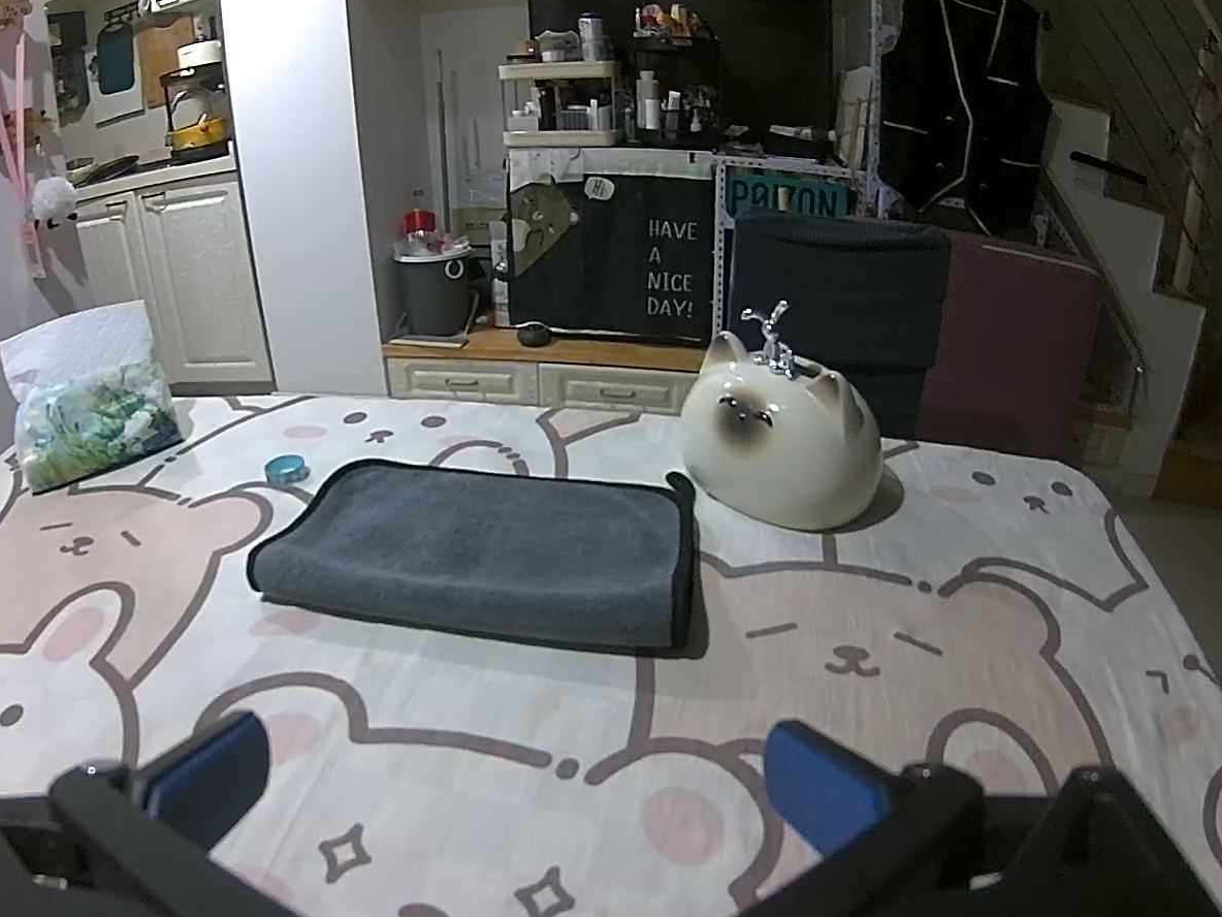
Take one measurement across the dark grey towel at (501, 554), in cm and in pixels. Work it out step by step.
Real size ≈ 30.4 cm
Edges: (262, 543), (694, 564)
Apparent size = √((694 - 262)² + (564 - 543)²) = 433 px
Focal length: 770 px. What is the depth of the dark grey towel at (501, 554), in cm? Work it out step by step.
Distance from the camera = focal length × real size / apparent size = 770 × 30.4 / 433 = 54.1 cm
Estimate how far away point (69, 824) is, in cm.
7.3
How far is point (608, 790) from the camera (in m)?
0.387
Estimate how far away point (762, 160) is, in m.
1.819
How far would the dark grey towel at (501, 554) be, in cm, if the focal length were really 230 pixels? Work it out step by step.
Distance from the camera = focal length × real size / apparent size = 230 × 30.4 / 433 = 16.1 cm
